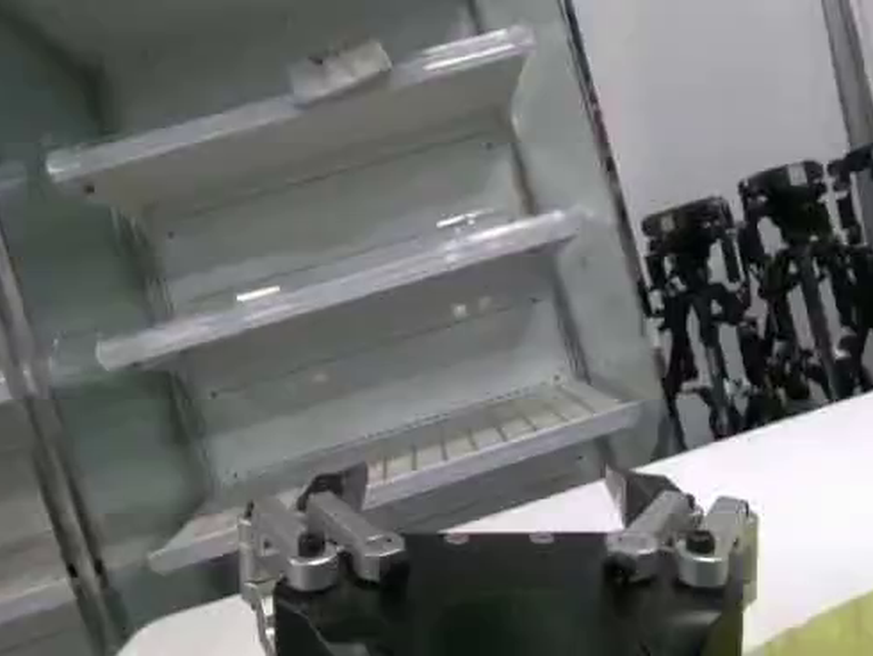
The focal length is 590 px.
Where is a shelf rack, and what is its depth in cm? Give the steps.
Location: (456, 82)
Edge pixels: (71, 190), (523, 65)
Size in pixels = sqrt((523 - 71)**2 + (190 - 65)**2) = 469 px
Real size ~ 88.7 cm
Distance from the camera = focal length * real size / size in pixels = 590 * 88.7 / 469 = 111.6 cm
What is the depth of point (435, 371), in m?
1.41
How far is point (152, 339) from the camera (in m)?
1.02
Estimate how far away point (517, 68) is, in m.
1.14
